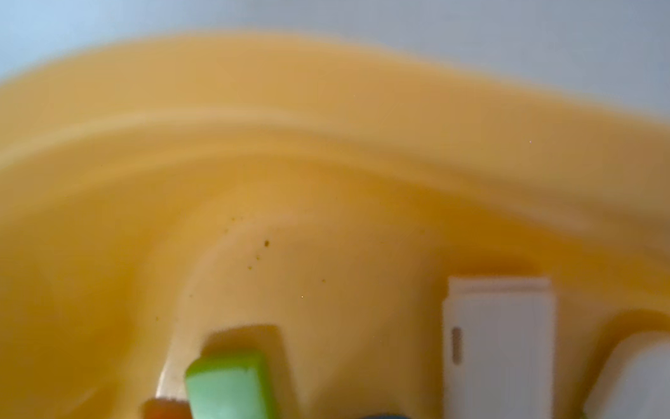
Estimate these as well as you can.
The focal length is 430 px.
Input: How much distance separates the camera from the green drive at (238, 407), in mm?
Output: 91 mm
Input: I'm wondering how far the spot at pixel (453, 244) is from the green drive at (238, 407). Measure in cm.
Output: 5.8 cm
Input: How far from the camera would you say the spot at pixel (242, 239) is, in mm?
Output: 94 mm
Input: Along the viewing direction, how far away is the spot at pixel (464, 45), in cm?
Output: 9.1 cm
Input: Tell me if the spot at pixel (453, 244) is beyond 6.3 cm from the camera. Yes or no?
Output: Yes
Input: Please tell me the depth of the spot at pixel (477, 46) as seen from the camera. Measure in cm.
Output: 9.1 cm
